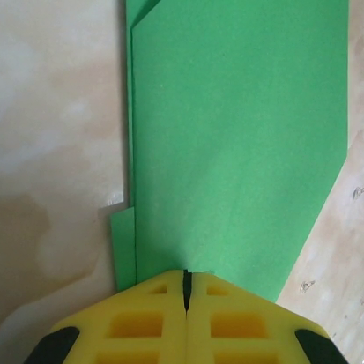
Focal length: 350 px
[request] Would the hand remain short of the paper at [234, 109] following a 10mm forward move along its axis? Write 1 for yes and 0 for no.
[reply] 1
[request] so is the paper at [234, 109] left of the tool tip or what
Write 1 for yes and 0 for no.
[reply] 0
